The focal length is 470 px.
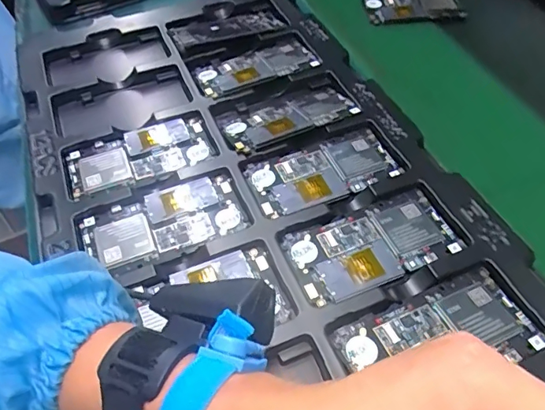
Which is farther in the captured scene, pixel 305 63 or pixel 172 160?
pixel 305 63

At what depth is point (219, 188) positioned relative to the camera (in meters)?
0.407

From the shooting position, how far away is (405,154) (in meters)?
0.418

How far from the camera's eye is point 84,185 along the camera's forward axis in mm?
415

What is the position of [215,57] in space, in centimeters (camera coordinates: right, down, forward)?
(-6.3, -16.2, 52.2)

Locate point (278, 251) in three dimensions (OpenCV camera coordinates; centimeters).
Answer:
(0.5, 3.5, 36.4)

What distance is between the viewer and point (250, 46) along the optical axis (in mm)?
536

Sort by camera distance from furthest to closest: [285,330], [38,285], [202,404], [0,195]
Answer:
[0,195] > [285,330] > [38,285] > [202,404]

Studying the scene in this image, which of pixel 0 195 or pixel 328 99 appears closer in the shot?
pixel 328 99

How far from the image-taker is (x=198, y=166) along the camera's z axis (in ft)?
1.373

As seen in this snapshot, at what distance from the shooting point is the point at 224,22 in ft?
1.905

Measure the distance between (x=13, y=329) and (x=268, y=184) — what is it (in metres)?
0.233

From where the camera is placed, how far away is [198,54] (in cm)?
52.1

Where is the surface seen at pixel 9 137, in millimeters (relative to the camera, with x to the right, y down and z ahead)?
(-538, -138, 973)

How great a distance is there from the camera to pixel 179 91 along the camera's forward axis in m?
0.504

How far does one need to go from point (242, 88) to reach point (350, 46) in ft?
0.607

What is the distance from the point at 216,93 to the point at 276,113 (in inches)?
2.51

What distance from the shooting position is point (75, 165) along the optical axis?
429 mm

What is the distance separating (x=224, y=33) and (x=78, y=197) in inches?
10.52

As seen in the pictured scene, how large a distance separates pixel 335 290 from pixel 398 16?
444 millimetres

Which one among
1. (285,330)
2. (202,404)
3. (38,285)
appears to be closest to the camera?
(202,404)

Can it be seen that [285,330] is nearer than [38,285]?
No

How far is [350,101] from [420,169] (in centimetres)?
10.5
